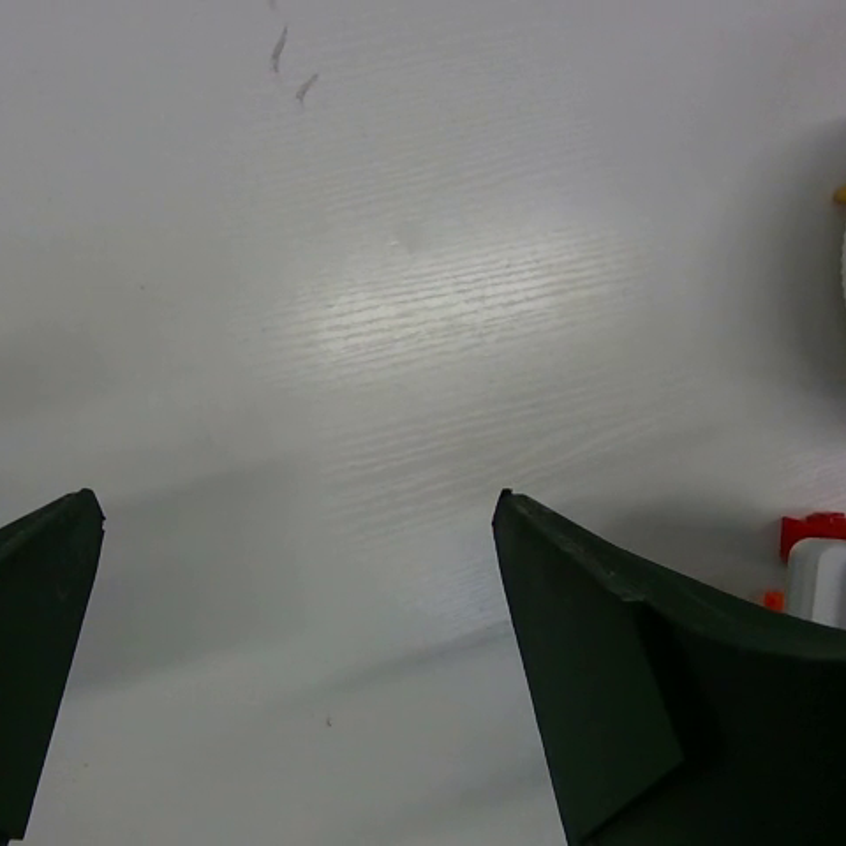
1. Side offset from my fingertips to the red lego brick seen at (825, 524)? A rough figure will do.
24 centimetres right
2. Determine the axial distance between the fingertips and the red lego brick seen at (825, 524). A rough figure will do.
About 9 centimetres
